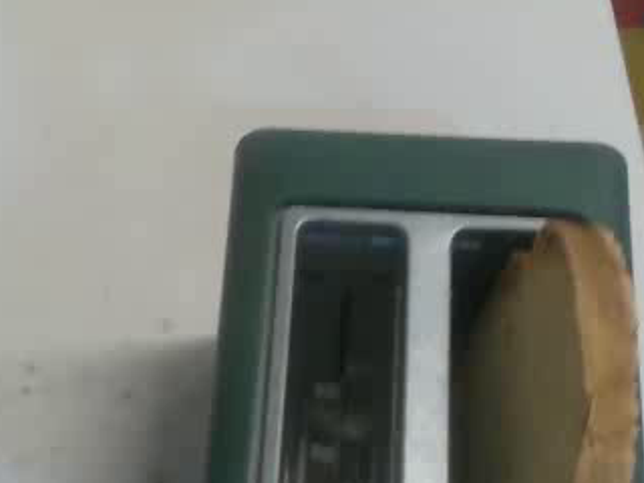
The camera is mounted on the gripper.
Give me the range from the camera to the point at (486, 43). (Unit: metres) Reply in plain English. 0.624 m, roughly.
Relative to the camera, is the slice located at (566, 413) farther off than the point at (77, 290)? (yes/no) No
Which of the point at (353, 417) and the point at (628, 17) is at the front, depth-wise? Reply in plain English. The nearer one is the point at (353, 417).
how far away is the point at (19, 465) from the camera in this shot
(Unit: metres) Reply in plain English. That's 0.501 m.
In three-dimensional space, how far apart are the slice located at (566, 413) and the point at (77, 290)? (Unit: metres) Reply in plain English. Roughly 0.289 m.
